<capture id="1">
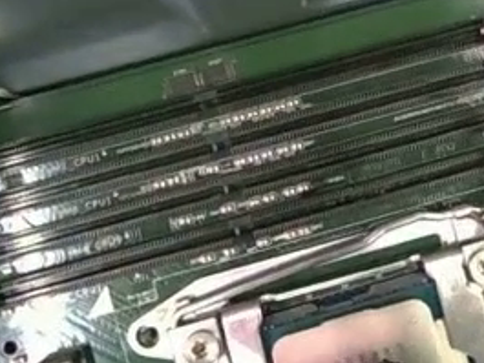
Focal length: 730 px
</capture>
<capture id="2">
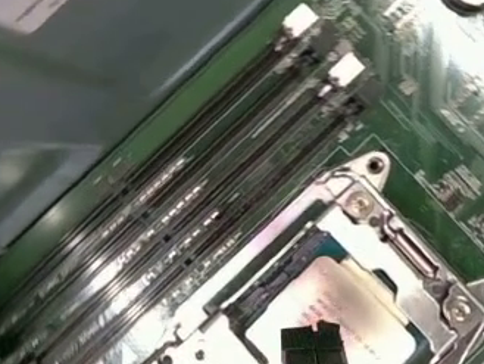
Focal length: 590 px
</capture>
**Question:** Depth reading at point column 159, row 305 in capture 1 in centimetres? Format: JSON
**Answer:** {"value_cm": 17.9}

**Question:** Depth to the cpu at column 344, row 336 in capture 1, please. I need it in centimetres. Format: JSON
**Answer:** {"value_cm": 17.0}

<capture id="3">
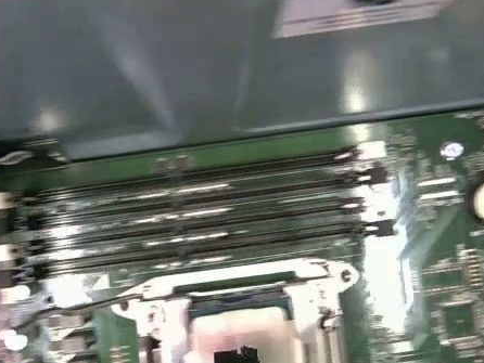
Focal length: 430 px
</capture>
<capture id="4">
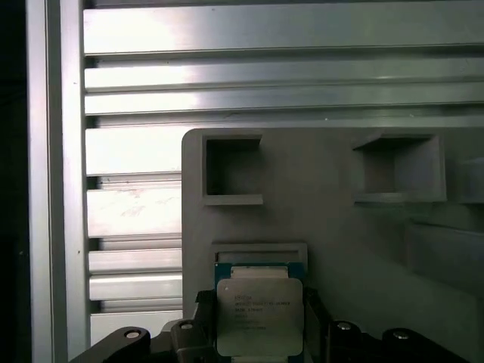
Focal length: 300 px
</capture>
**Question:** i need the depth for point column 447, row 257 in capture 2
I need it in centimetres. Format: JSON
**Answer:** {"value_cm": 19.1}

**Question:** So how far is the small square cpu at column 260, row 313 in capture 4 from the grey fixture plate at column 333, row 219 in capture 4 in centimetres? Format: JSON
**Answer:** {"value_cm": 7.7}

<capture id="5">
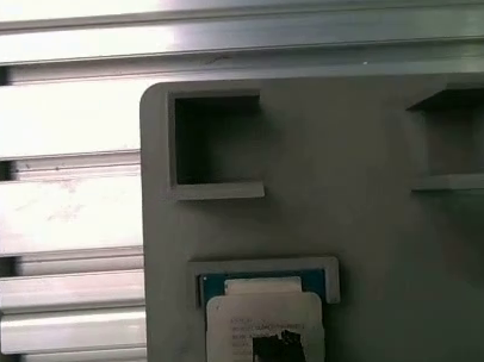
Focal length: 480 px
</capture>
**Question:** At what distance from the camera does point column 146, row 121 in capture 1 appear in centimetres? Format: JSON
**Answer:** {"value_cm": 17.5}

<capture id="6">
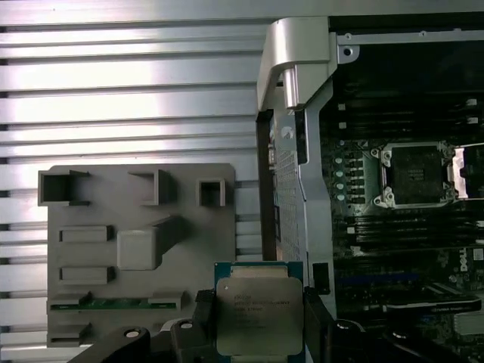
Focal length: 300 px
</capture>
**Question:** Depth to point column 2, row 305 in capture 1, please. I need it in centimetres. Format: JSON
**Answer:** {"value_cm": 18.1}

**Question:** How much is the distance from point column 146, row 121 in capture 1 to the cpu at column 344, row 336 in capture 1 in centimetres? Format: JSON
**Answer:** {"value_cm": 6.8}

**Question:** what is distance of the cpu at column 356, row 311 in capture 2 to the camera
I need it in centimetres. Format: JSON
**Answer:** {"value_cm": 18.6}

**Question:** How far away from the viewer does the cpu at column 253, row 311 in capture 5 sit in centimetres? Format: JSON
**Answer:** {"value_cm": 17.4}

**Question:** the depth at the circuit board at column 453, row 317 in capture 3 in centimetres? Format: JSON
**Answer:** {"value_cm": 18.5}

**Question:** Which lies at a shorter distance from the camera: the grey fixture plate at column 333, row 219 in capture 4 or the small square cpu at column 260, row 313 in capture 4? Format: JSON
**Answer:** {"value": "small square cpu"}

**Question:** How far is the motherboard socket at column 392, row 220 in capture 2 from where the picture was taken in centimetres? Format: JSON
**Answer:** {"value_cm": 18.5}

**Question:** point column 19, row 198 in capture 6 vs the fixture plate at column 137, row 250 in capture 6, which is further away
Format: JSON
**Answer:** {"value": "point column 19, row 198 in capture 6"}

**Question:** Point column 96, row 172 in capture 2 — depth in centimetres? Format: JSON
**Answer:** {"value_cm": 19.6}

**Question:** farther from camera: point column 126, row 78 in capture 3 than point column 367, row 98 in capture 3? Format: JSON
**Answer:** {"value": false}

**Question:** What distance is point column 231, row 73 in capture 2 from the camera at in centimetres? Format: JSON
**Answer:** {"value_cm": 18.9}

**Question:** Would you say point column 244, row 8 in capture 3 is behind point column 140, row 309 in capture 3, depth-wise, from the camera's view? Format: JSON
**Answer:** {"value": false}

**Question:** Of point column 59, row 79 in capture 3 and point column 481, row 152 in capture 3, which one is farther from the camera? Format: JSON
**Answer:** {"value": "point column 481, row 152 in capture 3"}

